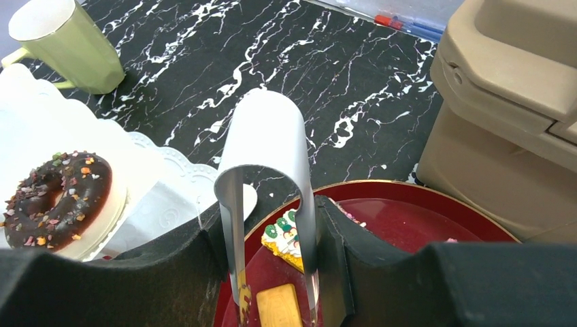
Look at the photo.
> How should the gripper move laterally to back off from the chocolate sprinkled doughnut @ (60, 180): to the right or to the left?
right
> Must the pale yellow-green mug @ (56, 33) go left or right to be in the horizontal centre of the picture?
right
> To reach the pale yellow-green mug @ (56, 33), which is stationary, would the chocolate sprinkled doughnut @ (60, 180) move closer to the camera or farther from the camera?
farther
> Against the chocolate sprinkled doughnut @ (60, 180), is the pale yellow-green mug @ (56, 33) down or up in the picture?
up
